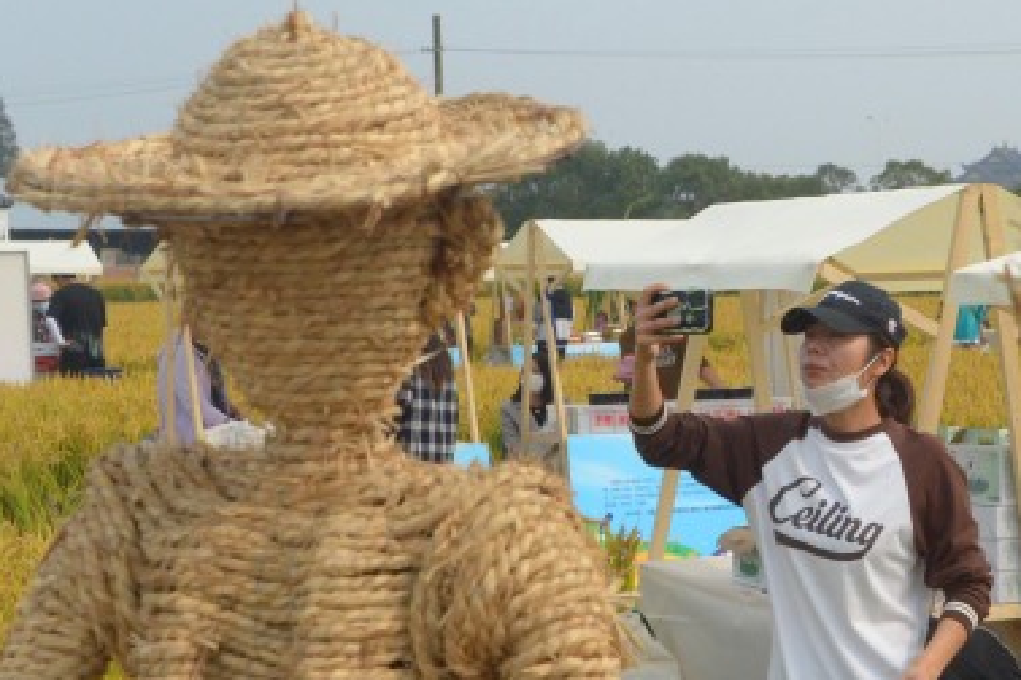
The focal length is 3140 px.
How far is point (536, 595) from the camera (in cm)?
308.5
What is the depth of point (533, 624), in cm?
308.0
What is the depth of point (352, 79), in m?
3.20
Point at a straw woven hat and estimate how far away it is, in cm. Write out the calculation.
Position in the image: (303, 136)
Opposite edges: (14, 165), (579, 114)
Span in pixels = √((579 - 14)² + (165 - 114)²) = 567 px
Actual span ≈ 57.4 cm
Distance from the camera = focal length × actual span / span in pixels = 3140 × 57.4 / 567 = 317.9 cm
